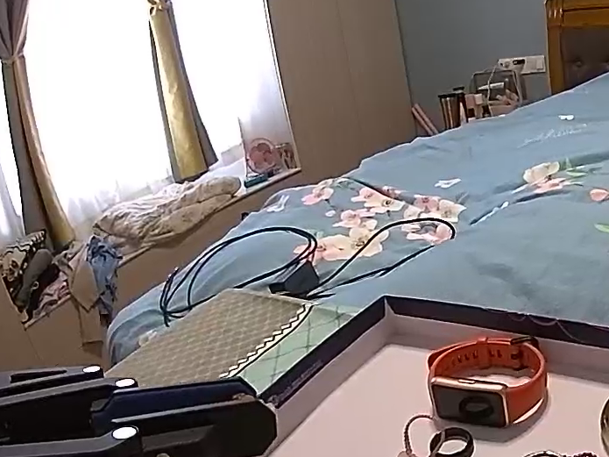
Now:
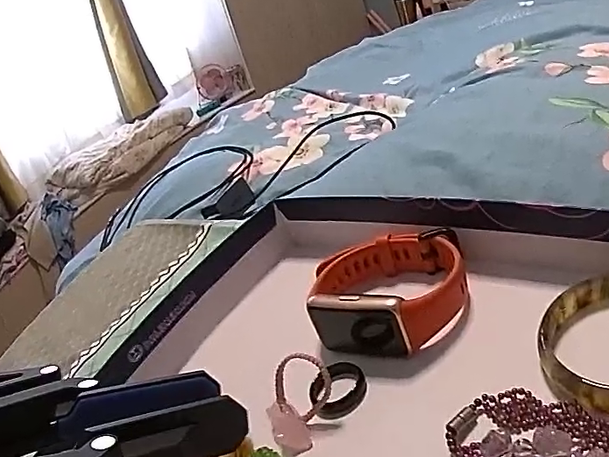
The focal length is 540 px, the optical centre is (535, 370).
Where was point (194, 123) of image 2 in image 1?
[241, 193]
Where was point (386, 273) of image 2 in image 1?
[481, 365]
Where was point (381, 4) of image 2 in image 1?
[426, 101]
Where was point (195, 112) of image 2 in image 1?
[243, 183]
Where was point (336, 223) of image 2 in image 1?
[433, 321]
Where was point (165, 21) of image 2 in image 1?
[219, 87]
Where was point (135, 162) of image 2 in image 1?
[182, 222]
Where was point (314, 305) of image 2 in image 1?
[438, 384]
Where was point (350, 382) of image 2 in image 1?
[462, 442]
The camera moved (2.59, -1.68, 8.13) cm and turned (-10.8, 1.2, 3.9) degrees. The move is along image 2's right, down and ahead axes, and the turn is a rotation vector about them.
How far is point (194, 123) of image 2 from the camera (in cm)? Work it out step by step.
In image 1: (241, 193)
Lens distortion: too large to triangulate
Depth ≈ 177.1 cm
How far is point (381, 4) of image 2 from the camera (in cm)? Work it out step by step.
In image 1: (426, 101)
Lens distortion: too large to triangulate
Depth ≈ 224.4 cm
